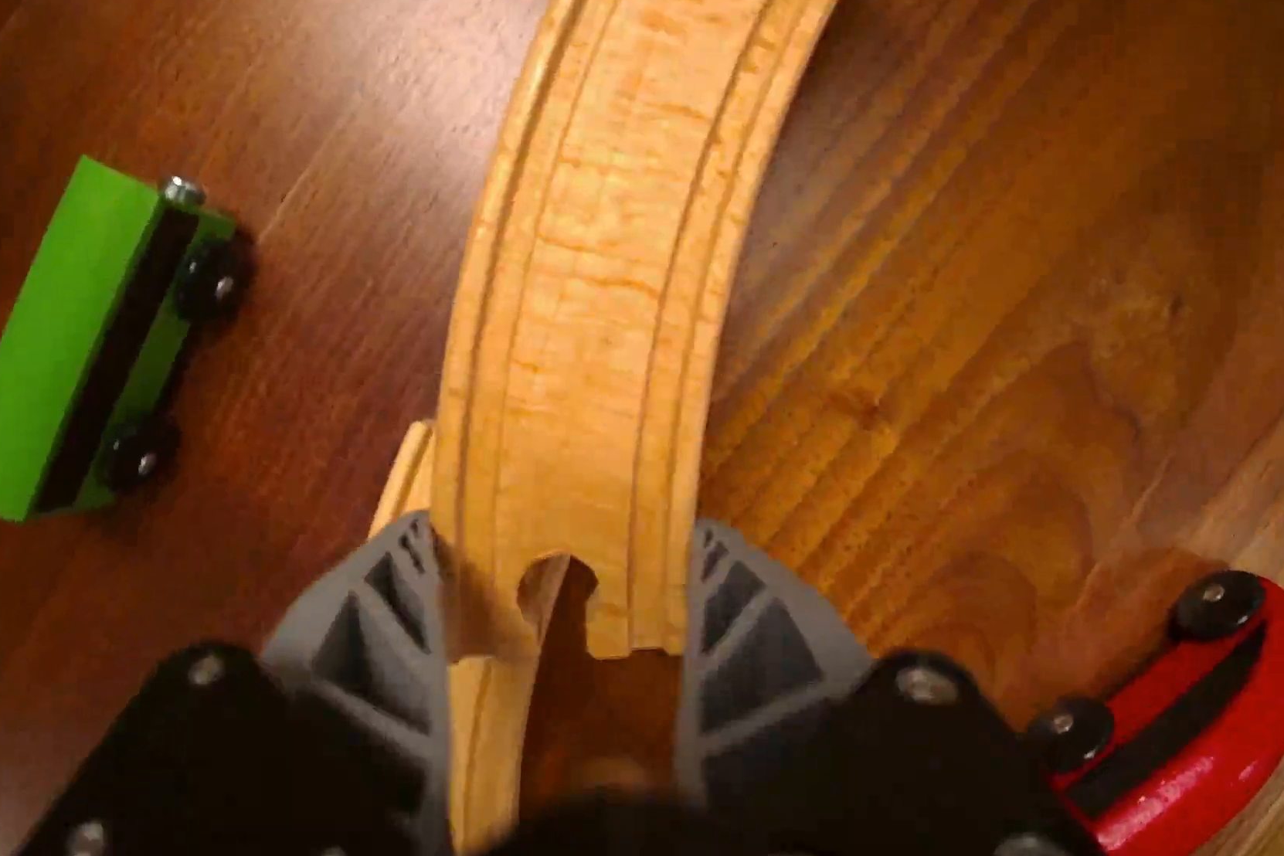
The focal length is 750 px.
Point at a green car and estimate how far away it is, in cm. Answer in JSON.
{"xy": [134, 263], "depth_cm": 13.6}
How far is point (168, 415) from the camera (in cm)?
16.8
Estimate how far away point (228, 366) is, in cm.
16.8
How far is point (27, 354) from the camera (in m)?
0.13
